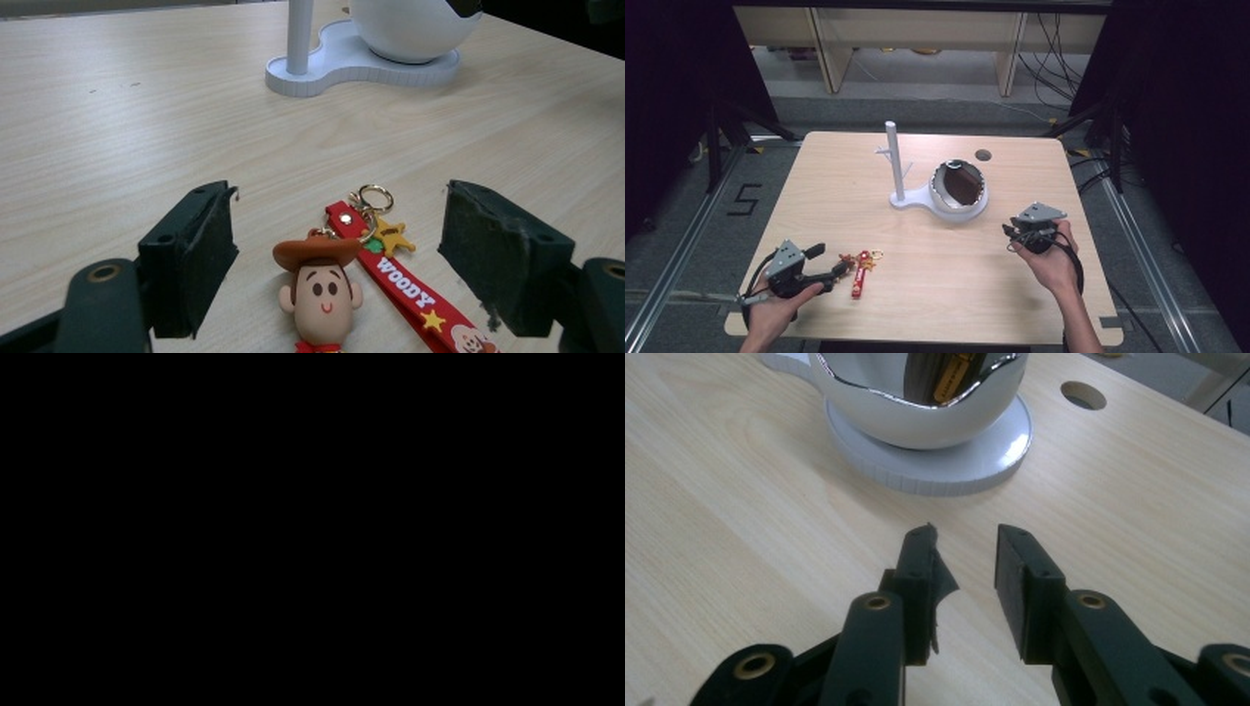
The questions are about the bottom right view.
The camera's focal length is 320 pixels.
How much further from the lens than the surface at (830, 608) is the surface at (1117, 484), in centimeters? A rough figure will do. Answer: 9
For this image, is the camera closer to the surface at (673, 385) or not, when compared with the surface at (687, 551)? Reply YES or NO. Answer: NO
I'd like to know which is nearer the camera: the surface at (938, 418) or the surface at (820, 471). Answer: surface at (938, 418)
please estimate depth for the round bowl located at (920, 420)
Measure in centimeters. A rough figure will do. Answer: 18
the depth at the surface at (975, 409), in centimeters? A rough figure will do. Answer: 18
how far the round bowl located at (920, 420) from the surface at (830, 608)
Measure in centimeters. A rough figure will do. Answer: 11
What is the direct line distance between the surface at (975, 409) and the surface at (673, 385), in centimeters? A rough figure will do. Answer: 24
